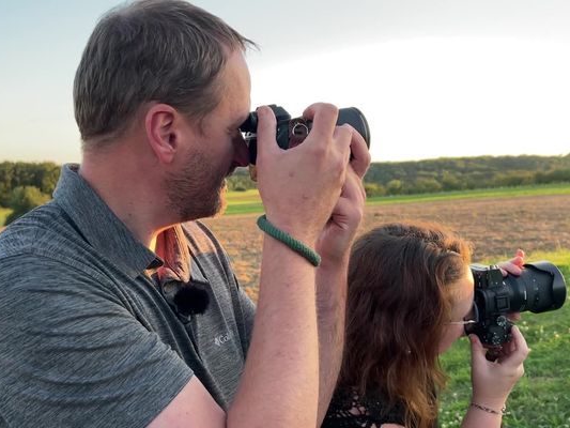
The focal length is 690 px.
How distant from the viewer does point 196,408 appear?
1.31 meters

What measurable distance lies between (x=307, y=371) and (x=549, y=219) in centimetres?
3421

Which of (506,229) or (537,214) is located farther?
(537,214)

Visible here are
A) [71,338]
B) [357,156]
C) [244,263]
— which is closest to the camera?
[71,338]

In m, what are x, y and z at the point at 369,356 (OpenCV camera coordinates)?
(0.28, 0.48, 2.29)

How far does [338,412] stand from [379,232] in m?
0.67

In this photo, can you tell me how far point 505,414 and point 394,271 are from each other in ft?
9.84

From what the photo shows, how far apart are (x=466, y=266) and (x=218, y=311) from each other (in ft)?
3.26

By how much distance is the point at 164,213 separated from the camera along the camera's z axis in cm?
165

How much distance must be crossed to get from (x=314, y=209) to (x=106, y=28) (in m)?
0.67

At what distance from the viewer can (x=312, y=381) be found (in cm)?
138

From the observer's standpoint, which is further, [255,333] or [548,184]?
[548,184]

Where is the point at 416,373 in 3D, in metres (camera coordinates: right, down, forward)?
(0.44, 0.53, 2.28)

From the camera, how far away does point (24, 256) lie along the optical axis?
4.38 ft

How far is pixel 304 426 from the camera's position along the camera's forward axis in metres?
1.34

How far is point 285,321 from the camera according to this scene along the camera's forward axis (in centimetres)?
139

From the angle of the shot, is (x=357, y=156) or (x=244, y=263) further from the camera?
(x=244, y=263)

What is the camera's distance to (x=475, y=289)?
98.3 inches

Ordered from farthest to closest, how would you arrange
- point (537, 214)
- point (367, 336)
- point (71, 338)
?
point (537, 214) → point (367, 336) → point (71, 338)

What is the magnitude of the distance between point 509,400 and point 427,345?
3134 mm

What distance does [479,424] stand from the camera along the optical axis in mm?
2427

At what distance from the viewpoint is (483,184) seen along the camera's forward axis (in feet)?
218

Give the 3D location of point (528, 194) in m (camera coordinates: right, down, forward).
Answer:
(19.42, -1.58, 54.86)
